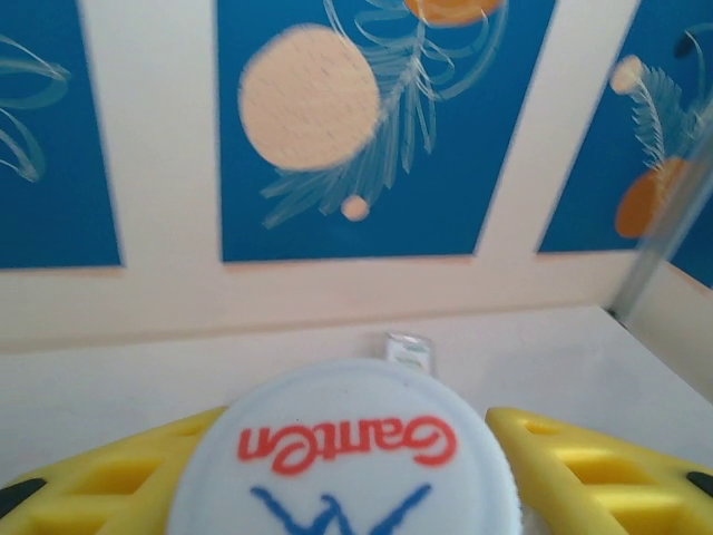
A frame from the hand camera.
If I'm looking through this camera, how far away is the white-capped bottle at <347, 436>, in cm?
Roughly 7.0 cm.
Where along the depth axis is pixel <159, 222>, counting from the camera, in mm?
Roughly 563 mm.
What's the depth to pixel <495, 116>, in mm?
Roughly 612 mm.
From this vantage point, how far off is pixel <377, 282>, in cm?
Roughly 72.1 cm.
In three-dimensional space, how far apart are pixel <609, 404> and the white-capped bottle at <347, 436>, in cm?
Roughly 74.6 cm.
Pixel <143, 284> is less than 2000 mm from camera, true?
Yes.
